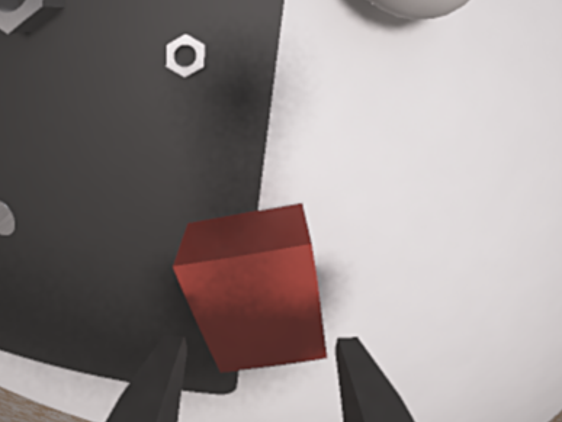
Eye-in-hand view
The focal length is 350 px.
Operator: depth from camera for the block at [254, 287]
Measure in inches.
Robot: approximately 6.1 in
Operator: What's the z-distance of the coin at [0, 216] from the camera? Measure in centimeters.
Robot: approximately 17.0 cm
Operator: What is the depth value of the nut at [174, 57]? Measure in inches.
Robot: approximately 5.4 in
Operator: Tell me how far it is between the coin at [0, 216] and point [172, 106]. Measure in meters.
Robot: approximately 0.135 m
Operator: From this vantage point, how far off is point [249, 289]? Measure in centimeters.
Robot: approximately 15.6 cm
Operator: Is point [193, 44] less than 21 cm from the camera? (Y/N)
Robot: Y
